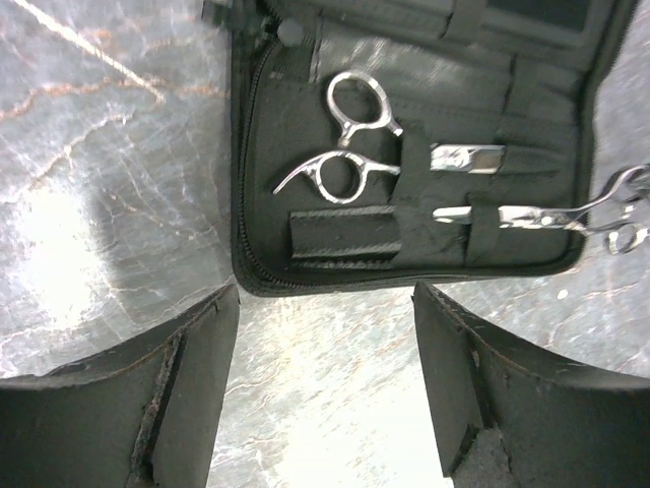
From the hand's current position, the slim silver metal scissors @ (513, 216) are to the right.
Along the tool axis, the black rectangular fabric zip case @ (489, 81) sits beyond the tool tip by 124 mm.
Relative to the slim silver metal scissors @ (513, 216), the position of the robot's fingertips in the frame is lower.
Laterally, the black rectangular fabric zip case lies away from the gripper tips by 88 mm to the right.
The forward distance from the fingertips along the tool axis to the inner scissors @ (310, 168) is 56 mm.
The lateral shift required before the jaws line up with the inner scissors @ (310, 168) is 7 mm to the left.
